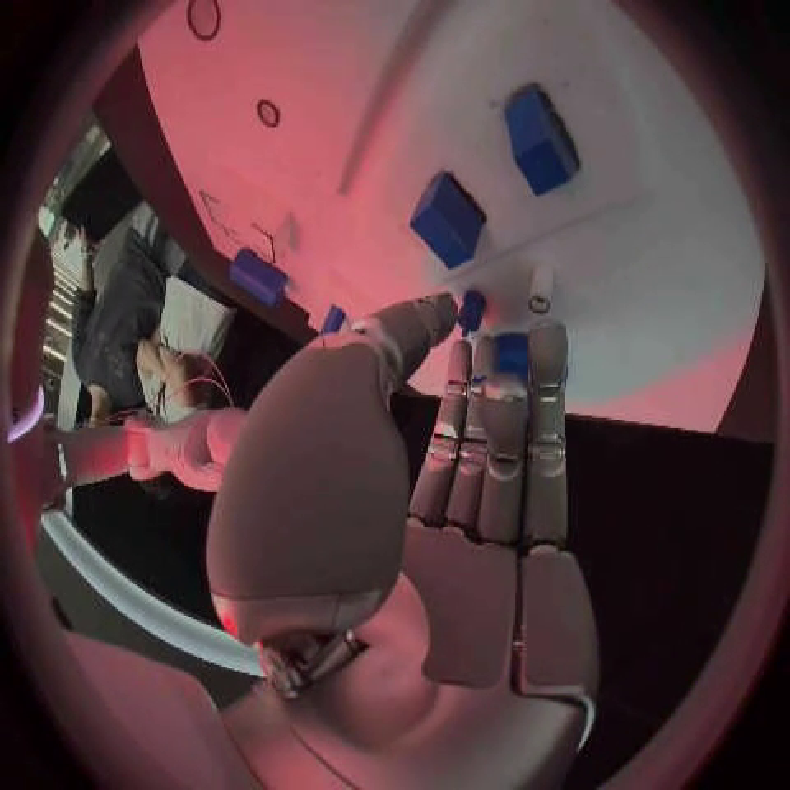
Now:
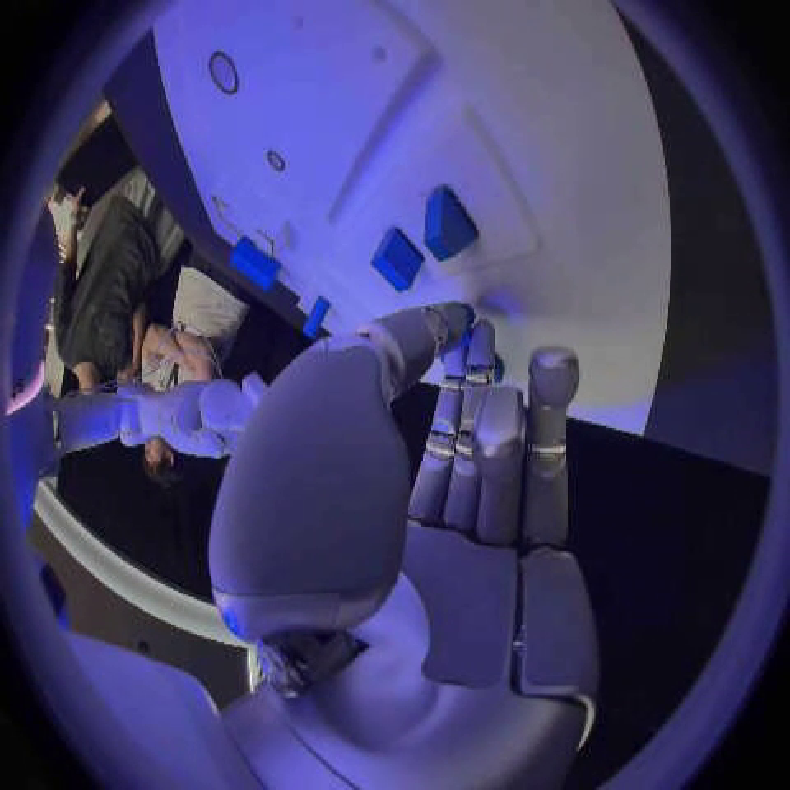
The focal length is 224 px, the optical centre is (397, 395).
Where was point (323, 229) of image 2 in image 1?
[334, 207]
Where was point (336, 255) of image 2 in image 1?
[352, 244]
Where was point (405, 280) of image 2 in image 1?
[467, 246]
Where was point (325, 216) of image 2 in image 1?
[335, 184]
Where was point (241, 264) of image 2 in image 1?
[241, 278]
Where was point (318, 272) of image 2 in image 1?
[330, 274]
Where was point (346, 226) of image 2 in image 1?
[365, 192]
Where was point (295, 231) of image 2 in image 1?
[299, 221]
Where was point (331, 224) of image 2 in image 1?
[345, 195]
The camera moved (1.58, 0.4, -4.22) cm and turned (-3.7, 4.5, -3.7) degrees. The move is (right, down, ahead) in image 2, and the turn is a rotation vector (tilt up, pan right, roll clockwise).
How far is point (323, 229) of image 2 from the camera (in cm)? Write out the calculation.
Same point in image 1: (334, 207)
Lens distortion: too large to triangulate
Estimated depth ≈ 13.5 cm
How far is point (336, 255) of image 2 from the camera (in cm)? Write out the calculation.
Same point in image 1: (352, 244)
Lens distortion: too large to triangulate
Estimated depth ≈ 15.9 cm
